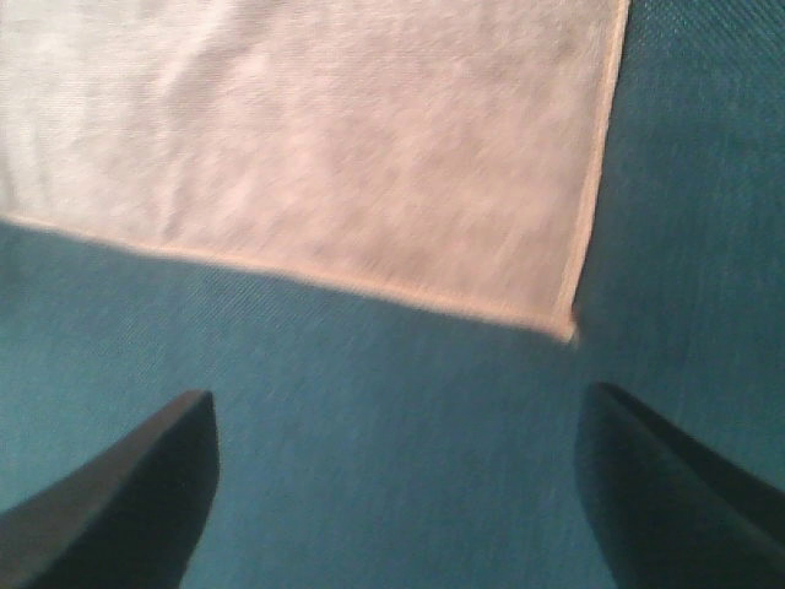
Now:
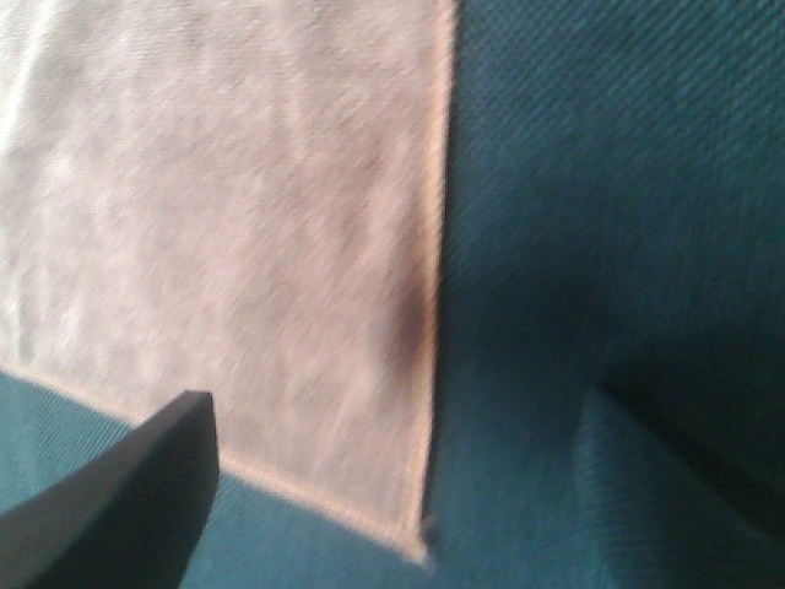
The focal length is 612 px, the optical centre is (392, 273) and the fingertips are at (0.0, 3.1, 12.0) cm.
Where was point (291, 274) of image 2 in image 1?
[480, 132]
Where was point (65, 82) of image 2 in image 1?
out of view
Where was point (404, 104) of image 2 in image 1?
[595, 4]
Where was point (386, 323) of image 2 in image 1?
[562, 159]
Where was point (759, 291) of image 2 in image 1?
out of view
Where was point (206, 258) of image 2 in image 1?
[398, 127]
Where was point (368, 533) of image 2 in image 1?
[523, 325]
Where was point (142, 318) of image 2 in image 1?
[320, 184]
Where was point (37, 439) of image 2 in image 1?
[182, 307]
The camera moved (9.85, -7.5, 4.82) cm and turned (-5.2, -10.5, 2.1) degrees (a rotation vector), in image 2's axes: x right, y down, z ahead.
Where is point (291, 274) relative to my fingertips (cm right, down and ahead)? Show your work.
In image 1: (480, 132)
Lens distortion: small
Corrected for the turn = (480, 132) rotated by (5.2, 10.5, -2.1) degrees = (596, 59)
Parallax in x = 596 - 291 = 305 px
Pixels from centre = 596 - 392 = 204 px
Depth = (focal length * move right - pixels from centre * move ahead) / parallax = (612 * 9.85 - 204 * 4.82) / 305 = (6028.2 - 983.28) / 305 = 5044.92 / 305 = 16.5 cm
Right of the camera = (x - centre x) * depth / focal length = (291 - 392) * 16.5 / 612 = -2.7 cm
Down from the camera = (y - centre y) * depth / focal length = (274 - 273) * 16.5 / 612 = 0.0 cm
Offset = (right, down, depth) - fingertips = (-2.7, 0.0, 16.5) - (0.0, 3.1, 12.0) = (-2.7, -3.1, 4.5) cm
Would the fingertips close on that exact spot? no
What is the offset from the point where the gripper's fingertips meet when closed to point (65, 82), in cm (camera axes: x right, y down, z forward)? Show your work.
In image 1: out of view, so can't triangulate
Depth by eye: about 19.7 cm
Right of the camera = (x - centre x) * depth / focal length = (65 - 392) * 19.7 / 612 = -10.5 cm
Down from the camera = (y - centre y) * depth / focal length = (82 - 273) * 19.7 / 612 = -6.1 cm
Offset = (right, down, depth) - fingertips = (-10.5, -6.1, 19.7) - (0.0, 3.1, 12.0) = (-10.5, -9.2, 7.7) cm
Would the fingertips close on that exact spot? no
